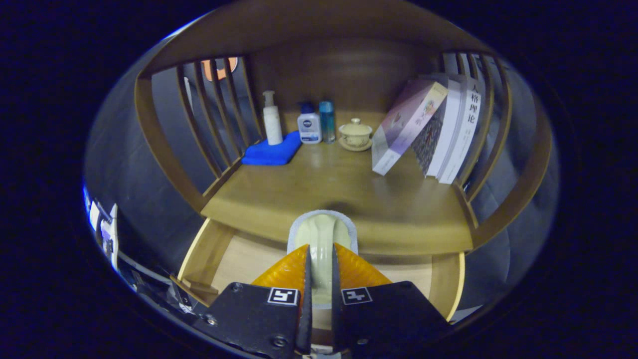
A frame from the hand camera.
**Question:** Checking: how far is the surface at <355, 183> from the surface at <431, 250>?
**Answer:** 7.8 inches

**Question:** From where the camera sits, does the surface at <355, 183> lie nearer than the surface at <431, 250>? Return a boolean.
**Answer:** False

**Question:** Straight-line distance, the surface at <275, 174> to the surface at <445, 197>?
**Answer:** 14.4 inches

**Question:** At what distance from the camera does the surface at <275, 174> appear?
**Answer:** 13.8 inches

**Question:** the surface at <445, 197> vs the surface at <257, 156>, which is further away
**Answer:** The surface at <257, 156>

